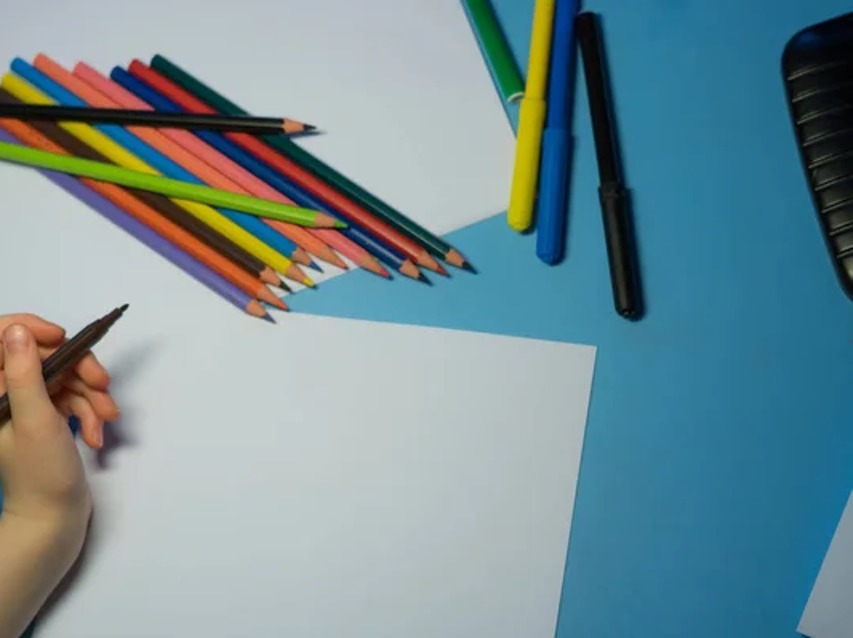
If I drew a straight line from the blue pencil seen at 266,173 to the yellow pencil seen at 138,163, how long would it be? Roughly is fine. About 2 in.
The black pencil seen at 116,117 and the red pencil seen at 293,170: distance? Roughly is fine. About 3 in.
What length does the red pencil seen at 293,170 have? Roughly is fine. About 7 in.
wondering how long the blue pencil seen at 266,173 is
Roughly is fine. About 6 in.
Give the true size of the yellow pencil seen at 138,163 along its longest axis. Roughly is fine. About 7 in.
